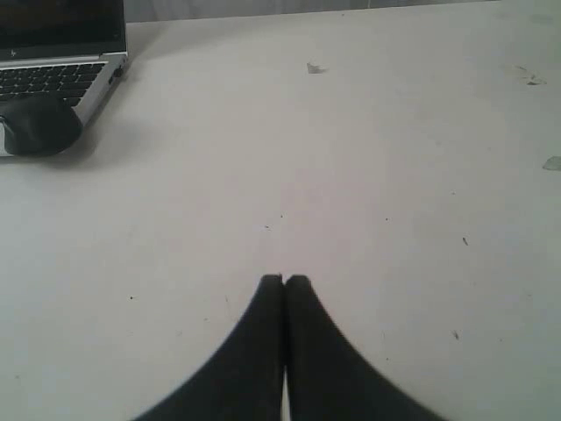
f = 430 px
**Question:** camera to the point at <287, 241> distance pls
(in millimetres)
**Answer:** Somewhere near 308 millimetres.

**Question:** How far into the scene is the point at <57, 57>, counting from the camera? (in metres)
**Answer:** 0.531 metres or so.

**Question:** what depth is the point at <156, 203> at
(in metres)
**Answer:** Roughly 0.348 metres from the viewpoint.

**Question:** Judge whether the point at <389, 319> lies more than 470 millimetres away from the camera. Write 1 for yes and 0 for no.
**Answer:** 0

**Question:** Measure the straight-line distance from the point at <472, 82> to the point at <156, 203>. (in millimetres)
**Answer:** Somewhere around 362 millimetres.

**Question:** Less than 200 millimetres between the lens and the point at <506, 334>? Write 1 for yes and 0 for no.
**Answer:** 0

